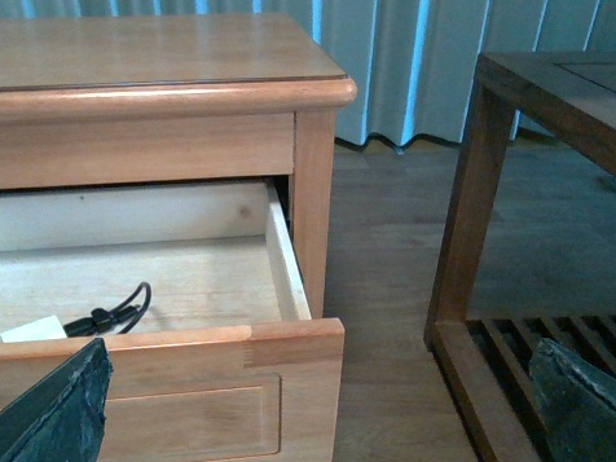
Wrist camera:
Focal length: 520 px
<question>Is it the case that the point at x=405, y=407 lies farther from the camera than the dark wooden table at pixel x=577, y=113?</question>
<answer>yes</answer>
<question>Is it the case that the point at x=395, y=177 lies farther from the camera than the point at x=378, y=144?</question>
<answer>no</answer>
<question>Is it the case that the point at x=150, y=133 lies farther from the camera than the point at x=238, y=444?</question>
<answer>yes</answer>
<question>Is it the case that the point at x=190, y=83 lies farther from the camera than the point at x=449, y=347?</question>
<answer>no</answer>
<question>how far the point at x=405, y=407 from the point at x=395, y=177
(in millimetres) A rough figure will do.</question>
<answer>800 mm</answer>
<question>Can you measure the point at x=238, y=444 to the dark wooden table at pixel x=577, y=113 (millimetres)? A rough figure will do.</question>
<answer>399 mm</answer>
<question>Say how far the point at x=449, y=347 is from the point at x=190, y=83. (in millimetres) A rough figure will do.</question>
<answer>572 mm</answer>
